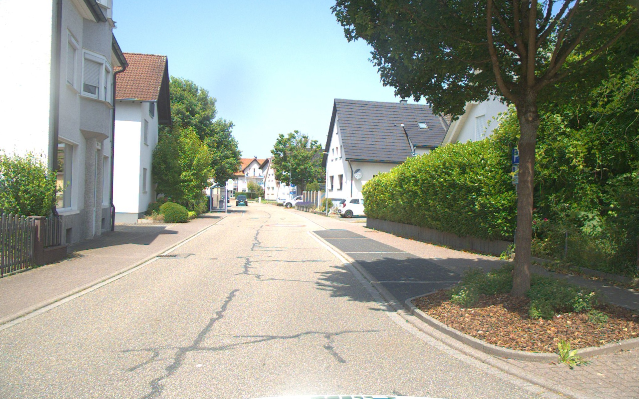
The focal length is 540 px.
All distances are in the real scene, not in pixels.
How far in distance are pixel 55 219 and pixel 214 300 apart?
6.43m

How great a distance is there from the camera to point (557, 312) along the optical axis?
6.30 metres

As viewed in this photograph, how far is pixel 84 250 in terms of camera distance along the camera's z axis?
14.3 meters

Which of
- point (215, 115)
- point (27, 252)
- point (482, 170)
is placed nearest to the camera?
point (27, 252)

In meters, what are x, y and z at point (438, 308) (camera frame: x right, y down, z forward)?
(1.52, 1.43, 7.18)

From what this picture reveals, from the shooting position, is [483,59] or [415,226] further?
[415,226]

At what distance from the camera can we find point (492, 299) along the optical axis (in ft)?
24.1

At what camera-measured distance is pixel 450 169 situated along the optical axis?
1644 cm

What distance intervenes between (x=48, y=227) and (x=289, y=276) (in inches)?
215

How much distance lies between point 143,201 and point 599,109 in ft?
83.6

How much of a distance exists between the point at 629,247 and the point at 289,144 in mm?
69231

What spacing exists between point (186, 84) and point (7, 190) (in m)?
41.0

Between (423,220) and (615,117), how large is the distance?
28.1 ft

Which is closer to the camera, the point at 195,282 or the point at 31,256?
the point at 195,282

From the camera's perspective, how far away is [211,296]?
8647mm

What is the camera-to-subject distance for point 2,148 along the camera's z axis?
12406mm

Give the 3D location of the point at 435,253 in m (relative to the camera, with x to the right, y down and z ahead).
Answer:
(3.14, 1.56, 15.28)

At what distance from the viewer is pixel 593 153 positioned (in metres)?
12.2

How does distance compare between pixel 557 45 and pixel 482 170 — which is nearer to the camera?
pixel 557 45

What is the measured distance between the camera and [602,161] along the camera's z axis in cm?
1216

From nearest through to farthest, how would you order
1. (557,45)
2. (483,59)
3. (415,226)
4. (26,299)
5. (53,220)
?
(557,45) < (483,59) < (26,299) < (53,220) < (415,226)

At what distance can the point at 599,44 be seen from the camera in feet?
22.2

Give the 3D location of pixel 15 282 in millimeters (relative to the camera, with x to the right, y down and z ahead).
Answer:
(-5364, 1425, 9317)
